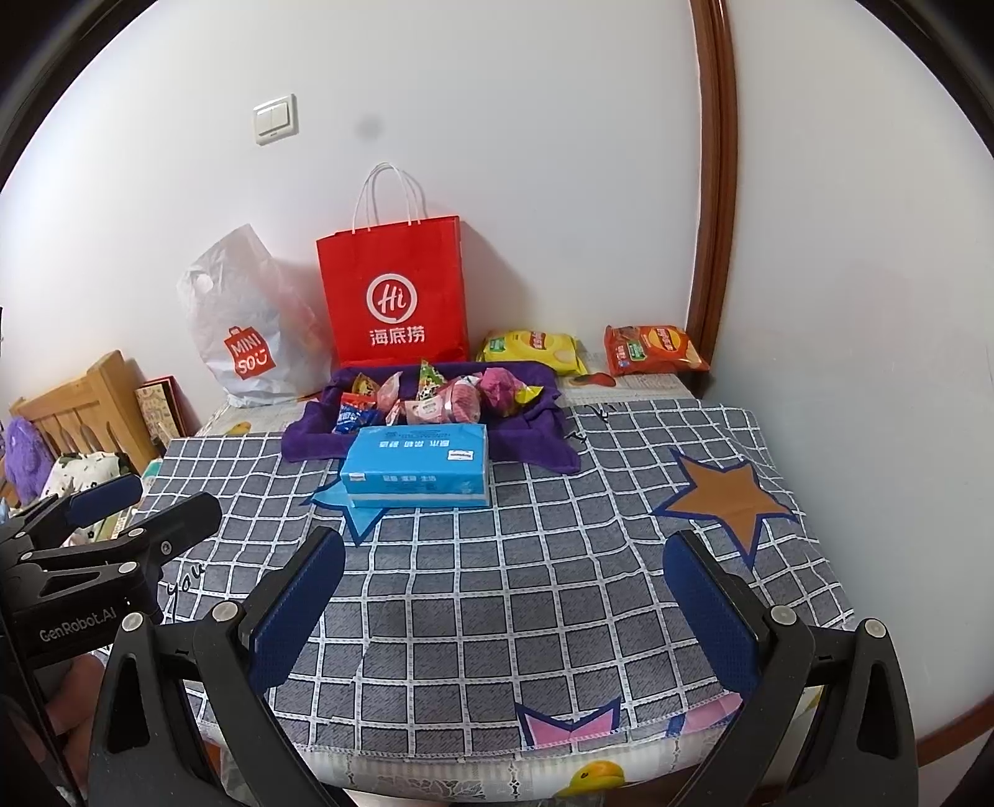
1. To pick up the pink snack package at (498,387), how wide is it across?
2.7 inches
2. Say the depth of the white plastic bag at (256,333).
20.7 inches
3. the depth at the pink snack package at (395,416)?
18.4 inches
